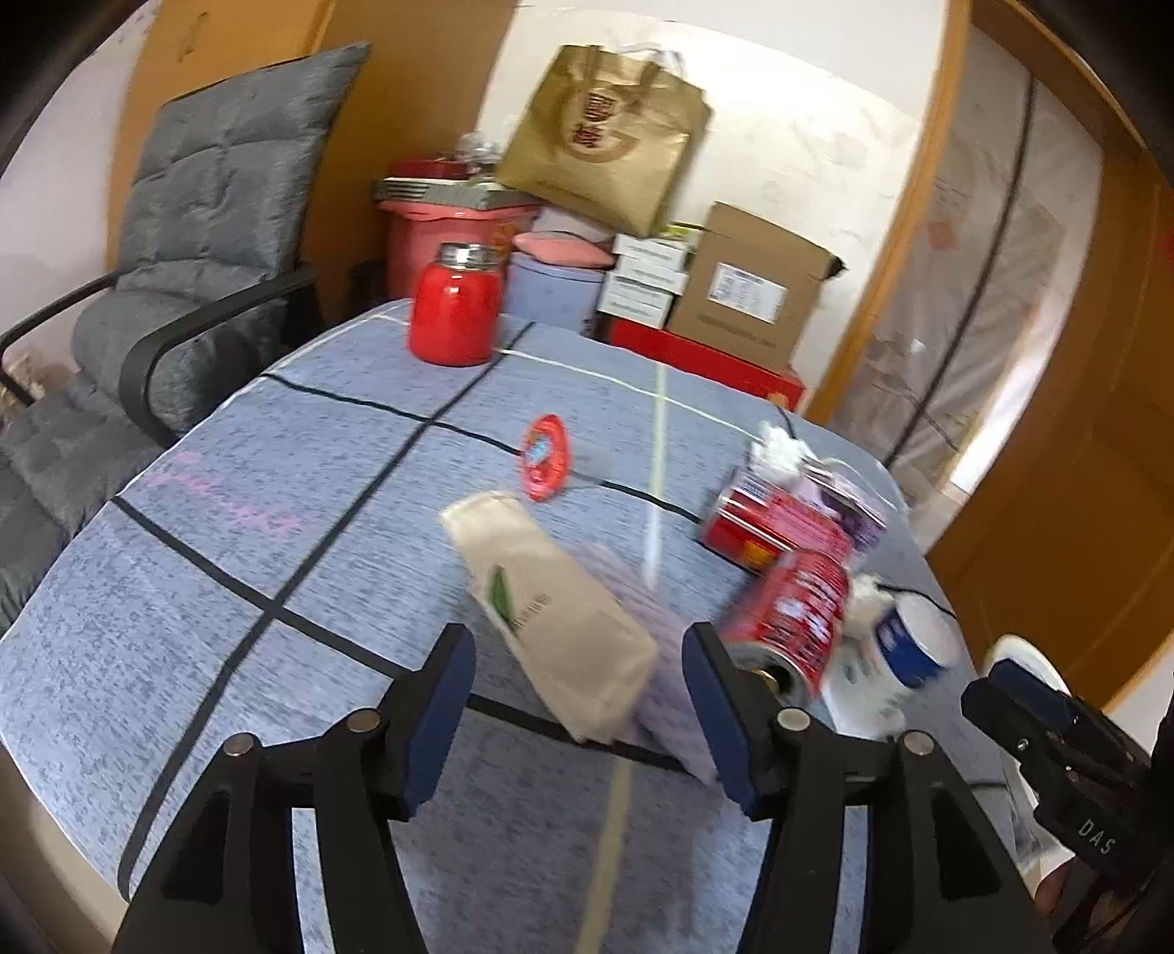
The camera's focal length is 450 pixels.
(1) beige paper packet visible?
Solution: yes
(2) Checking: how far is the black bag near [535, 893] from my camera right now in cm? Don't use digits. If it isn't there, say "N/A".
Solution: N/A
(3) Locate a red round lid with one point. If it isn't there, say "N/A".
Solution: [547, 459]
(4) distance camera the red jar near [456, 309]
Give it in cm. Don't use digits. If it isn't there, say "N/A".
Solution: thirty-four centimetres
